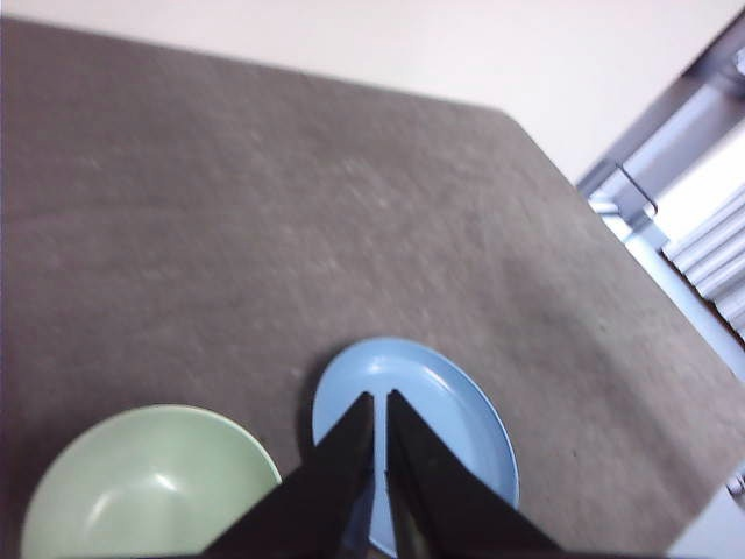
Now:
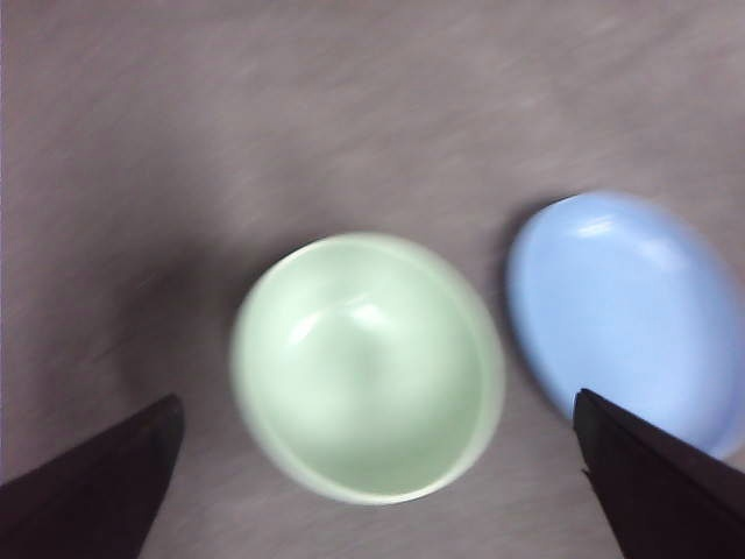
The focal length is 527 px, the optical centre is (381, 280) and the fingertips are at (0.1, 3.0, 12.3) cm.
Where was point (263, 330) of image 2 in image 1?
[58, 514]
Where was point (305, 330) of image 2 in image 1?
[105, 507]
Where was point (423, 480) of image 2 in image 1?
out of view
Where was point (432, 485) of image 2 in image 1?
out of view
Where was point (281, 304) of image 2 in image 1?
[77, 483]
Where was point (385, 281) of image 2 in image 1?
[191, 446]
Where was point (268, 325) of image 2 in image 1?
[63, 507]
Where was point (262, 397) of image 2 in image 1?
out of view
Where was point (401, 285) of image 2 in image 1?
[204, 448]
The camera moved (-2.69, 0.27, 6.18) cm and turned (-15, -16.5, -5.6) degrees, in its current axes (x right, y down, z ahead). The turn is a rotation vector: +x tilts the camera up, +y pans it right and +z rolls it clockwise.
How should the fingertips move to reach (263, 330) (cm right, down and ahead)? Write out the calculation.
Same point in image 1: (58, 514)
Lens distortion: small
Without the rotation = (58, 514) rotated by (15, 16.5, 5.6) degrees = (242, 326)
Parallax in x = 242 - 263 = -21 px
Pixels from centre = 242 - 381 = -139 px
Depth = (focal length * move right - pixels from centre * move ahead) / parallax = (527 * (-2.69) - (-139) * 6.18) / (-21) = (-1417.63 - (-859.02)) / (-21) = -558.61 / (-21) = 26.6 cm
Right of the camera = (x - centre x) * depth / focal length = (263 - 381) * 26.6 / 527 = -6.0 cm
Down from the camera = (y - centre y) * depth / focal length = (330 - 280) * 26.6 / 527 = 2.5 cm
From the fingertips = (right, down, depth) - fingertips = (-6.0, 2.5, 26.6) - (0.1, 3.0, 12.3) = (-6.1, -0.5, 14.3) cm
Would the fingertips close on that exact spot? no
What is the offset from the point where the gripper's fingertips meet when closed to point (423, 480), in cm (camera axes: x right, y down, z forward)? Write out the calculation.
Same point in image 1: out of view, so can't triangulate
Depth by eye ≈ 27.0 cm
Right of the camera = (x - centre x) * depth / focal length = (423 - 381) * 27.0 / 527 = 2.2 cm
Down from the camera = (y - centre y) * depth / focal length = (480 - 280) * 27.0 / 527 = 10.2 cm
From the fingertips = (right, down, depth) - fingertips = (2.2, 10.2, 27.0) - (0.1, 3.0, 12.3) = (2.1, 7.2, 14.7) cm
Would the fingertips close on that exact spot? no
